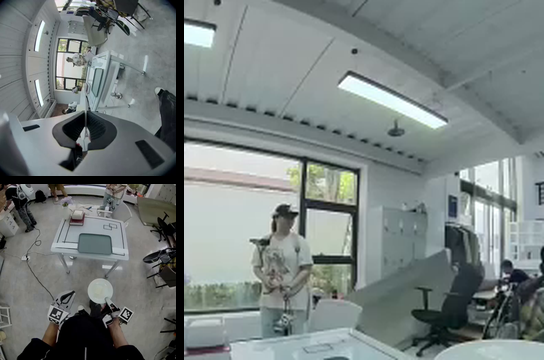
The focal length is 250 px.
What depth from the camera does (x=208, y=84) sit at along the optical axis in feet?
9.058

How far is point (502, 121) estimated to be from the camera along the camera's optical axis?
2.960m

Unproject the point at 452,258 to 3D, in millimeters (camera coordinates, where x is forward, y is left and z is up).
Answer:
(4152, -1554, -1331)

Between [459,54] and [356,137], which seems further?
[356,137]

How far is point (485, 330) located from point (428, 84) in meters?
2.139

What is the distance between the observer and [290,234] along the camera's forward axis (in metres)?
2.175

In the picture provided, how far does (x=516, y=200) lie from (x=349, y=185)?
165.06 inches

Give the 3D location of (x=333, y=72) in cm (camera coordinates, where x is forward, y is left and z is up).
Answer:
(266.7, 32.0, 108.0)

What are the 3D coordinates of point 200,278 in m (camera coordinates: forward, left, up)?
(2.794, 2.076, -1.072)

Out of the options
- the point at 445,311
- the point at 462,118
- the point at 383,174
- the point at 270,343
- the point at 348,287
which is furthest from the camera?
the point at 383,174

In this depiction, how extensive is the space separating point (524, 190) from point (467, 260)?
2590 millimetres

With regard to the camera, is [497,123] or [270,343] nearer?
[270,343]

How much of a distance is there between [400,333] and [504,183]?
4516mm

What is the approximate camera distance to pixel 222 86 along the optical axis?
281.4 centimetres

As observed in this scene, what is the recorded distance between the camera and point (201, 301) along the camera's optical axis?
2708 millimetres

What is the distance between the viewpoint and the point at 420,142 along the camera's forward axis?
4.021m

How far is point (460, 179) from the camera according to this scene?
5360 millimetres

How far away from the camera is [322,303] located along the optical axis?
1484mm

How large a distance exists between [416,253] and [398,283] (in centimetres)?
74.4

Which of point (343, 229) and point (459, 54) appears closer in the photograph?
point (459, 54)

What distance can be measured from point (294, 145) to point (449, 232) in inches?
114.52

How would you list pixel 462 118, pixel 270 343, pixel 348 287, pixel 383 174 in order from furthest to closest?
pixel 383 174, pixel 348 287, pixel 462 118, pixel 270 343

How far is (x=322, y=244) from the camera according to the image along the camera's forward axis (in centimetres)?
376.1
